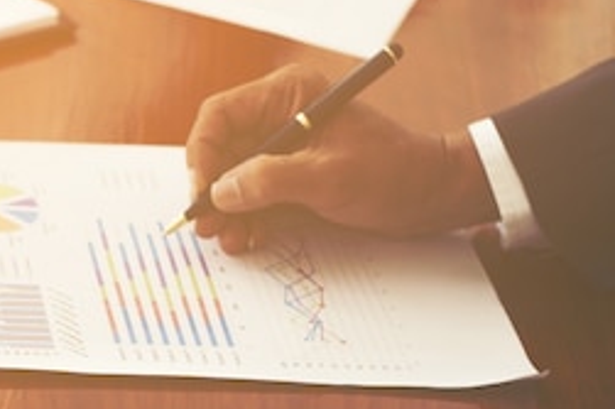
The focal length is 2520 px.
Could you estimate how far the white shirt cuff @ [505, 189] is from the camera, in m? Round it. Answer: 1.09
Guess how far the black pen @ [307, 121] is from the lens. Give it in m. Round it. Answer: 1.08
What's the grasp width for the black pen @ [307, 121], in m? Round it. Answer: 0.01
